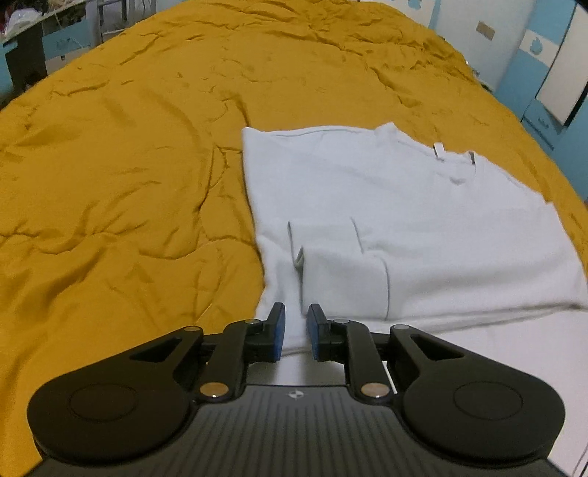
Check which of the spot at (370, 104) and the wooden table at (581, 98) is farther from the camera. I don't see the wooden table anywhere in the frame.
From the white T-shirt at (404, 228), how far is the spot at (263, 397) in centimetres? roughly 21cm
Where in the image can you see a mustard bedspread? (110, 184)
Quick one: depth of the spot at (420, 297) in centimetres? About 17cm.
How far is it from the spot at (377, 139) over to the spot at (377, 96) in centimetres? approx 18cm
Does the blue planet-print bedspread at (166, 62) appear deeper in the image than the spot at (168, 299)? I'd need a view that shows the blue planet-print bedspread, and this one doesn't.
